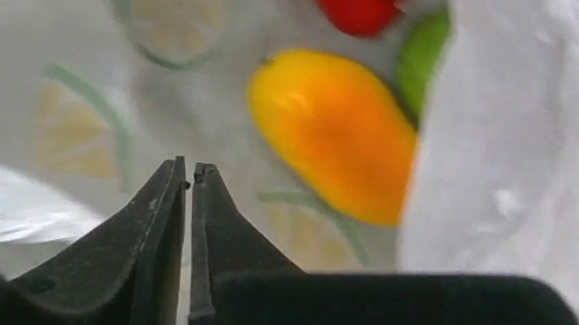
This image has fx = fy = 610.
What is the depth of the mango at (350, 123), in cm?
31.5
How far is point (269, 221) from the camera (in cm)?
34.0
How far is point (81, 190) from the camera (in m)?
0.325
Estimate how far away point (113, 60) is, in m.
0.332
